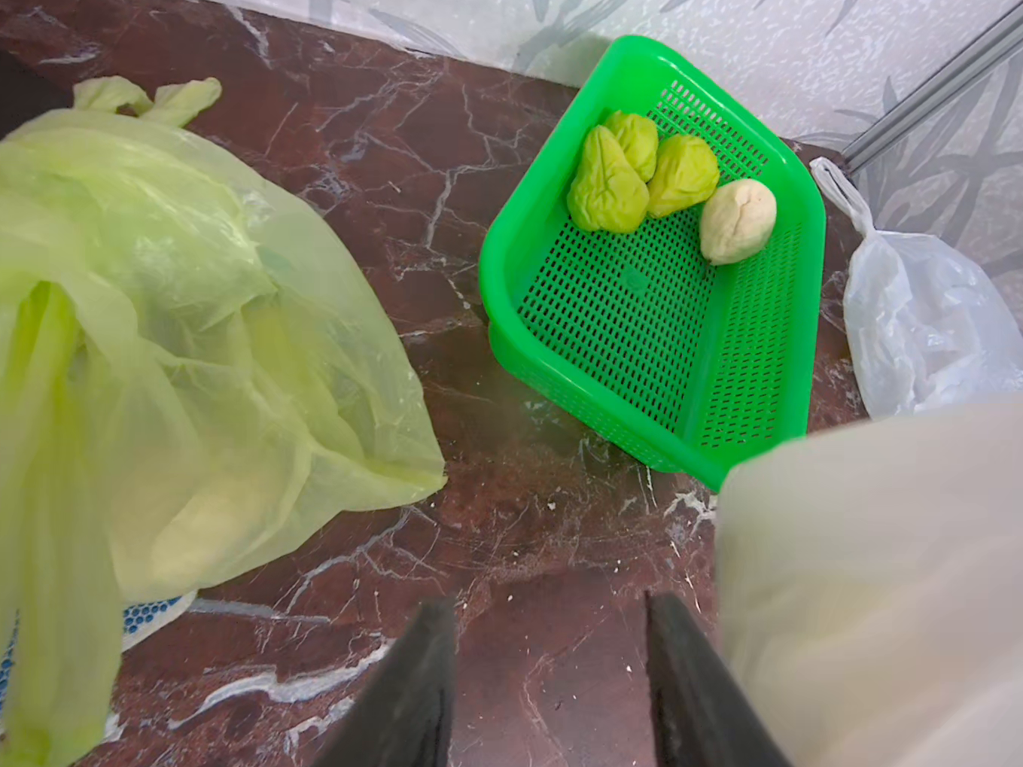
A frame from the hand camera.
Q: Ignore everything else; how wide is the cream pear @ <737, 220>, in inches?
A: I'd say 2.9 inches.
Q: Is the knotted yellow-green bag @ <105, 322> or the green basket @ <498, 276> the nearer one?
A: The knotted yellow-green bag.
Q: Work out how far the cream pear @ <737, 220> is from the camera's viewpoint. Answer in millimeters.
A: Estimated at 514 millimeters.
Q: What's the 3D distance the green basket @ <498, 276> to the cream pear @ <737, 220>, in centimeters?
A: Just about 30.7 centimeters.
